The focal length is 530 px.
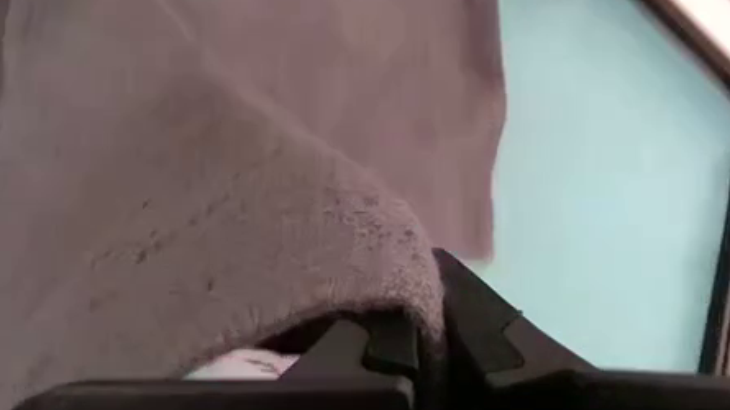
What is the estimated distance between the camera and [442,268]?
94mm

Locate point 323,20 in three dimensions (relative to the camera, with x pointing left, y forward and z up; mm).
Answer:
(28, 358, 126)

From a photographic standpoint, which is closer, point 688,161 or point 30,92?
point 30,92

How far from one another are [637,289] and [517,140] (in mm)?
168

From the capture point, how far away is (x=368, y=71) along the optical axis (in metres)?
0.369

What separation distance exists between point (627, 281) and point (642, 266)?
2.4 cm

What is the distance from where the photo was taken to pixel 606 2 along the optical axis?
0.503m

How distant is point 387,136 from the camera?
1.207ft

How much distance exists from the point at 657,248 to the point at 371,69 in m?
0.305

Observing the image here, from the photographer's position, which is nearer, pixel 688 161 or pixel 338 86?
pixel 338 86

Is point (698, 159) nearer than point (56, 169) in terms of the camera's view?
No

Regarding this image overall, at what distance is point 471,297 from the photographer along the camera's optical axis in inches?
3.20

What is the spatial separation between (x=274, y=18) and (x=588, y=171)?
28.7 cm

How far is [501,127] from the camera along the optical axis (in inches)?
16.37

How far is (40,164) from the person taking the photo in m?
0.242

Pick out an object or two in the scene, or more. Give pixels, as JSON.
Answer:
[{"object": "small white tag", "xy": [238, 364]}]

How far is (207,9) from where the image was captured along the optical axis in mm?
320

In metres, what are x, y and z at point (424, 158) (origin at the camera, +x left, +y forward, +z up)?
(-0.042, 0.379, 0.034)
